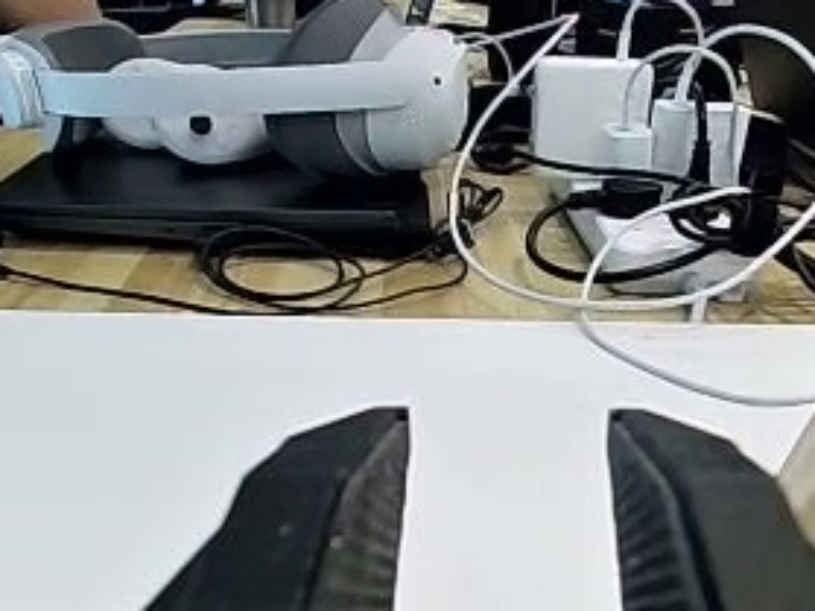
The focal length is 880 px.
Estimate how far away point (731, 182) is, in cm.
56.3
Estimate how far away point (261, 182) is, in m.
0.588
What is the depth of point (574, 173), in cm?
60.5
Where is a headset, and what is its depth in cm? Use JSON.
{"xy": [357, 95], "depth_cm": 53.1}
